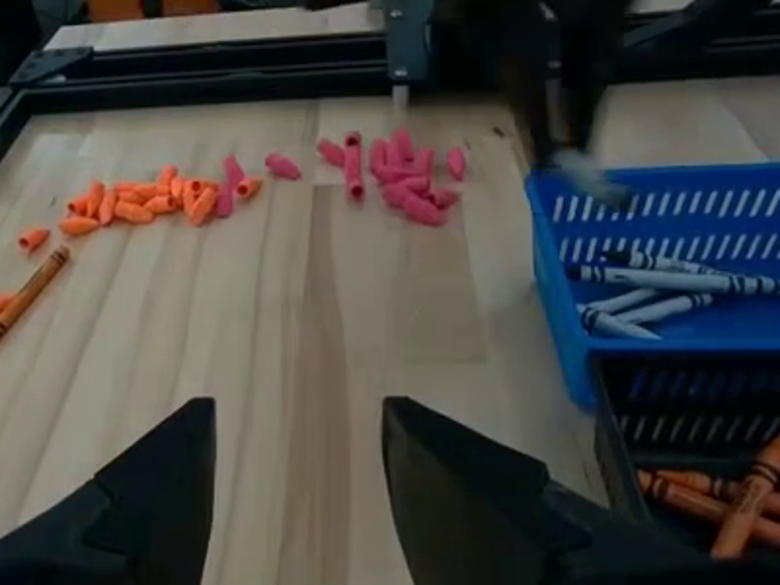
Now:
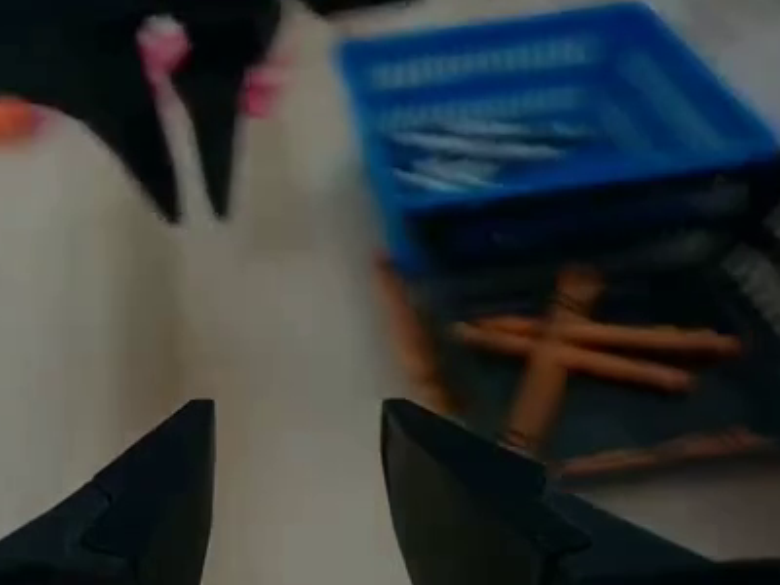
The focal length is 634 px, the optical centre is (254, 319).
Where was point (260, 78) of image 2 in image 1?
[441, 187]
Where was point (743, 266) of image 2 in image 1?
out of view
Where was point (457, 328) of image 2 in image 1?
[633, 475]
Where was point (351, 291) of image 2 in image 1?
[520, 417]
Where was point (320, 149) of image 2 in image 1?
[499, 267]
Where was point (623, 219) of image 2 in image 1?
out of view
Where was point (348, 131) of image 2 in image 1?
[528, 253]
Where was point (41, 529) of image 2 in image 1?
on the gripper
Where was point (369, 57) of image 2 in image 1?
[564, 190]
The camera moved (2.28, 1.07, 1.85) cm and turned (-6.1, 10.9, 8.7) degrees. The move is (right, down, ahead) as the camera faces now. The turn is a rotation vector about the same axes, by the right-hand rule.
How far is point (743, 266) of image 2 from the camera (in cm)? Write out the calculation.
Same point in image 1: out of view, so can't triangulate
Depth by eye ≈ 25.8 cm
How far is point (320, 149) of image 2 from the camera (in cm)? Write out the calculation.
Same point in image 1: (499, 267)
Lens distortion: small
Corrected for the turn = (499, 267) rotated by (6.1, -10.9, -8.7) degrees = (357, 176)
Parallax in x = 357 - 320 = 37 px
Pixels from centre = 357 - 254 = 103 px
Depth = (focal length × move right - pixels from centre × move ahead) / parallax = (634 × 2.28 - 103 × 1.85) / 37 = (1445.52 - 190.55) / 37 = 1254.97 / 37 = 33.9 cm
